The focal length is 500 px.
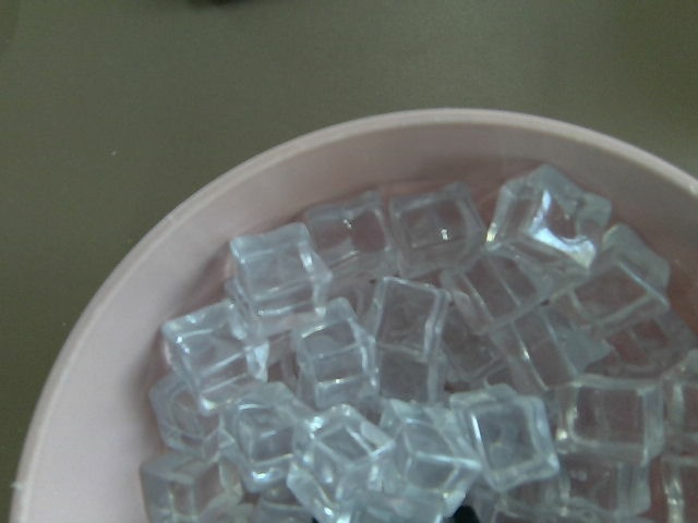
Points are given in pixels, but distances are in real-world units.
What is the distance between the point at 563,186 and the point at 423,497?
3.63 inches

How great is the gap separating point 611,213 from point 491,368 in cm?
5.5

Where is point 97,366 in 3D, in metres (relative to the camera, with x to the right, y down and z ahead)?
(-0.061, 0.026, 0.122)

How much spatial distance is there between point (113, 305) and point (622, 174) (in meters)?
0.124

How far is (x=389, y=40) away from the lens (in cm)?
22.5

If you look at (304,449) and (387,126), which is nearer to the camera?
(387,126)

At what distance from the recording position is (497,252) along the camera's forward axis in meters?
0.142

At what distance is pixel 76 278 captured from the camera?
216 millimetres

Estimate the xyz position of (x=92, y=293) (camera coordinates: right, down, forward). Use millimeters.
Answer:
(-110, 14, 215)

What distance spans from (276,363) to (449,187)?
72mm

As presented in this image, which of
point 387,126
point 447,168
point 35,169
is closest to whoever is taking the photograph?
point 387,126

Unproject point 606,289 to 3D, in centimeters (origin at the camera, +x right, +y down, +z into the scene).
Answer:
(7.0, 0.8, 13.8)

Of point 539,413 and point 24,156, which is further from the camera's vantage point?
point 24,156

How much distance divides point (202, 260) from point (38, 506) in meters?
0.067

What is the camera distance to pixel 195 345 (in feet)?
0.462

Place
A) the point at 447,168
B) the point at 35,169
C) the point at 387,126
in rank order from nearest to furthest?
the point at 387,126, the point at 447,168, the point at 35,169

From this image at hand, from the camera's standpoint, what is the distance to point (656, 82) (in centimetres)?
22.3

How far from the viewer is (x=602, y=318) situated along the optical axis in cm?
14.1

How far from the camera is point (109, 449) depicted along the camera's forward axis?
5.33 inches

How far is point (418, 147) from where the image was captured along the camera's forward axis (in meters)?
0.127

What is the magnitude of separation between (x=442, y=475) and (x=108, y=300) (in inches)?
3.88

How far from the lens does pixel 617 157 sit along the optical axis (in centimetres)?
11.8
